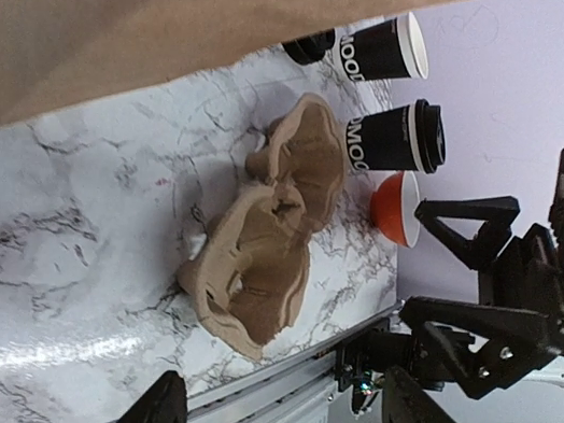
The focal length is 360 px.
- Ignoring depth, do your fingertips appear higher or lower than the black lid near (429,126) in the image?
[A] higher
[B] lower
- B
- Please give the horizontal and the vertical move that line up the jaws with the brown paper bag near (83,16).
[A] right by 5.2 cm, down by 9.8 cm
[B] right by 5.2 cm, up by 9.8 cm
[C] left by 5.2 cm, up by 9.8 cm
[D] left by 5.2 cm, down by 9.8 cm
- C
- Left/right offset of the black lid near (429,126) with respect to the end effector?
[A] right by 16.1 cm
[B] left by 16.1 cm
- A
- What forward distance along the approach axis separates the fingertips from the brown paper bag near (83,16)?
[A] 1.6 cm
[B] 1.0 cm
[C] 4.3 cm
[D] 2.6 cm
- D
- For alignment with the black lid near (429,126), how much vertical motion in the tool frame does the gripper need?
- up by 0.6 cm
